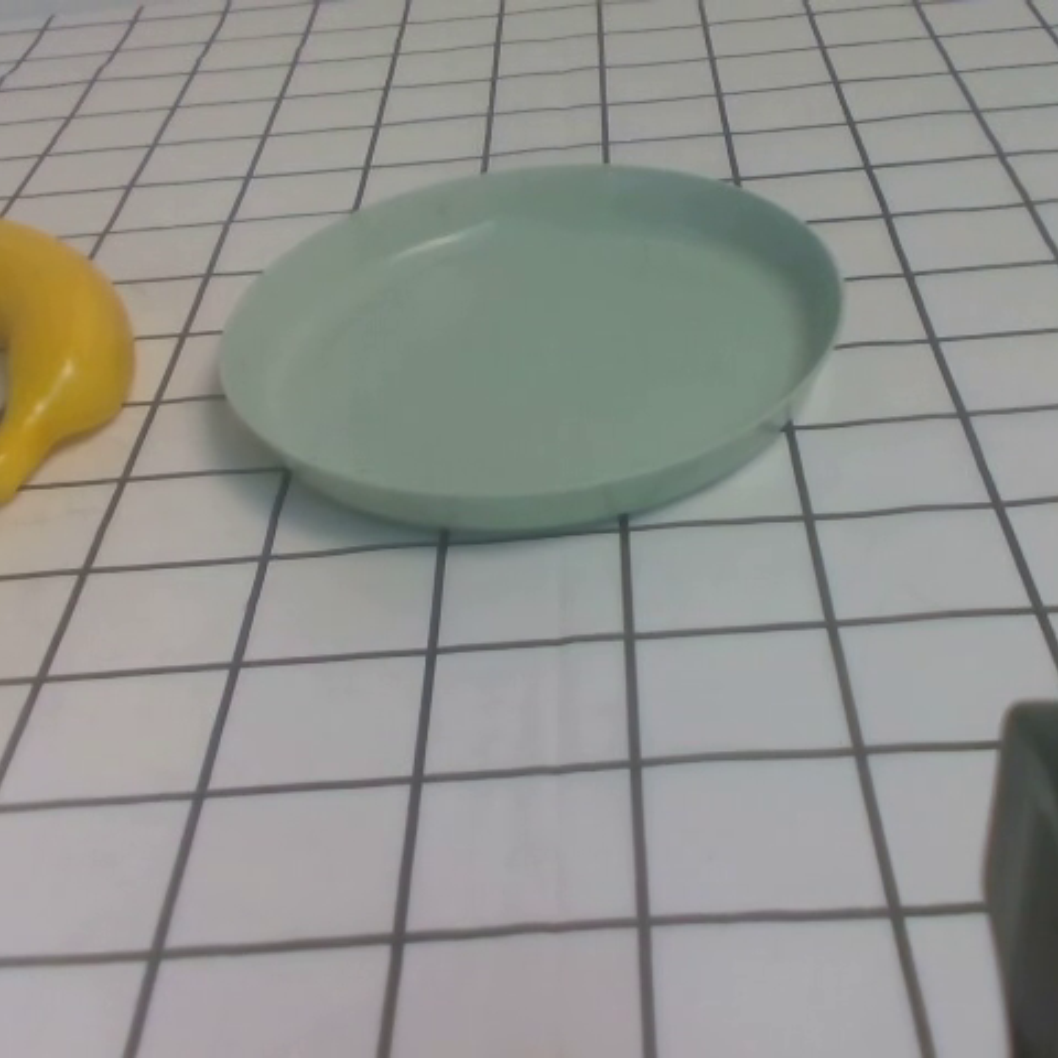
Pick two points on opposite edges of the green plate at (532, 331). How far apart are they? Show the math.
Real size ≈ 18.3 cm
Edges: (221, 378), (840, 322)
Size in the image = √((840 - 221)² + (378 - 322)²) = 622 px
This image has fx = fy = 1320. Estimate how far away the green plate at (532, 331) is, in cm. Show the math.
Distance = focal length · real size / size in the image = 1320 · 18.3 / 622 = 38.8 cm
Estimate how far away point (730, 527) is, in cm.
34.7
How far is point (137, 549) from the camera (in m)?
0.355
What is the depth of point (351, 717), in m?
0.303
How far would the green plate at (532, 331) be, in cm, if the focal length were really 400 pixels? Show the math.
Distance = focal length · real size / size in the image = 400 · 18.3 / 622 = 11.8 cm
